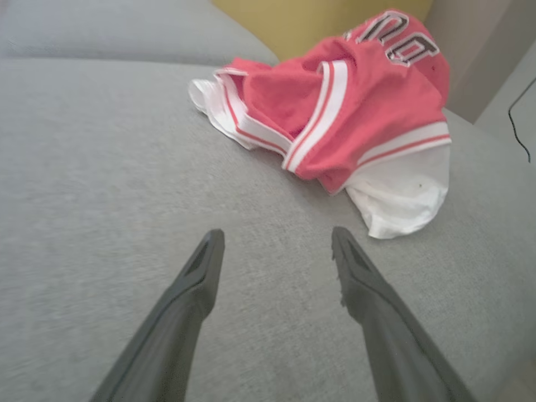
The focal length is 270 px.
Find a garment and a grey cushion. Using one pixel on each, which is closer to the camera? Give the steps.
Garment: at (339, 109), depth ~ 19.7 cm
Grey cushion: at (175, 31), depth ~ 53.7 cm
Compare the depths: 19.7 < 53.7
Closer: garment
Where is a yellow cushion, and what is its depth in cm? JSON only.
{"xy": [289, 23], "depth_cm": 66.8}
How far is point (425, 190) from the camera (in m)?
0.234
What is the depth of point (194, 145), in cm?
22.4
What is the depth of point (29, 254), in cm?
13.3
